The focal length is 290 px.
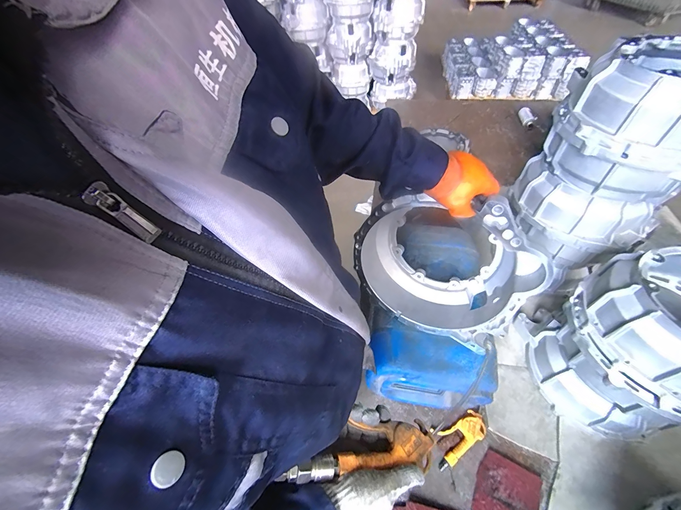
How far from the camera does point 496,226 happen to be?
0.471m

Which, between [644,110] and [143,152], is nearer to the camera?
[143,152]

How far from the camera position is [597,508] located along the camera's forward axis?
64.0 cm

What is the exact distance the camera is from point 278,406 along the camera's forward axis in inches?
7.48

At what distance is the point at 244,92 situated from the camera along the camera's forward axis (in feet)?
0.662

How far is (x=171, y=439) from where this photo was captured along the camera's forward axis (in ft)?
0.456

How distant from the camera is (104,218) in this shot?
12.8 centimetres

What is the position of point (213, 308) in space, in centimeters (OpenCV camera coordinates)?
(-6.9, 2.9, 15.8)

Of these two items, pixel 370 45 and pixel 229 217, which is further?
pixel 370 45

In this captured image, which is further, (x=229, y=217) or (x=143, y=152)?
(x=229, y=217)

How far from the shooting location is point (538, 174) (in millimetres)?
814

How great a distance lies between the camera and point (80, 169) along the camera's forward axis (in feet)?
0.372

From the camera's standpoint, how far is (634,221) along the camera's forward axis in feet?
2.337

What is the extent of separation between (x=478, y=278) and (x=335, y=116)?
484 millimetres

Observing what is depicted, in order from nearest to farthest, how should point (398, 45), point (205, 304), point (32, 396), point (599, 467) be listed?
point (32, 396)
point (205, 304)
point (599, 467)
point (398, 45)

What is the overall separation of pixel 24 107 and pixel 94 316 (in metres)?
0.078

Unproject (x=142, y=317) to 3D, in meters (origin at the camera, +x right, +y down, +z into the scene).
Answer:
(-0.089, 0.028, 0.131)

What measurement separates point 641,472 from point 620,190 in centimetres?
65.2

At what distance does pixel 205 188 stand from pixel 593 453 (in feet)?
3.265

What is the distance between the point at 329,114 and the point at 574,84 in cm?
76.9

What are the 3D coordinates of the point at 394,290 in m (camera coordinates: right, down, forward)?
(0.135, 0.088, 0.729)

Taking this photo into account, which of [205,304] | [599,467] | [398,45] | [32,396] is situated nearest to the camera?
[32,396]

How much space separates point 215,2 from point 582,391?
95.6 cm
